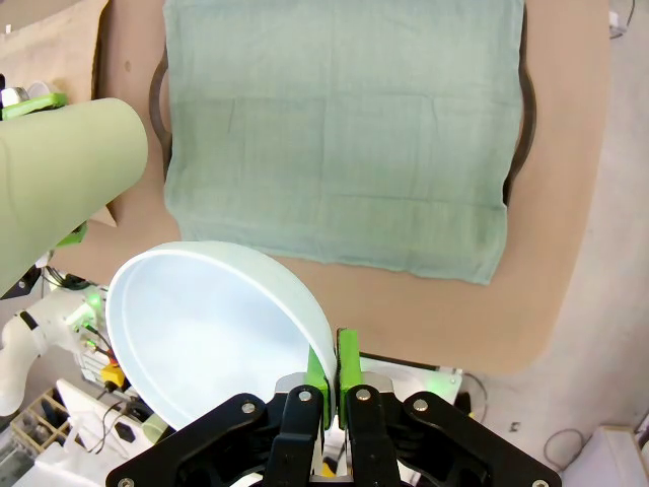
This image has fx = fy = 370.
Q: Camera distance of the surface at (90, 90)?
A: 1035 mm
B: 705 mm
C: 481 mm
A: C
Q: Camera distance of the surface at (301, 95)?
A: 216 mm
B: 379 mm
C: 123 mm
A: B
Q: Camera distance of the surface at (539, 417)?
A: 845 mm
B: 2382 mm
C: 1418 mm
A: C
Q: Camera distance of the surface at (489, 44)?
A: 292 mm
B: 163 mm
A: A
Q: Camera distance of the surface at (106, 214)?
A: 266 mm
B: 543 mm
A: B
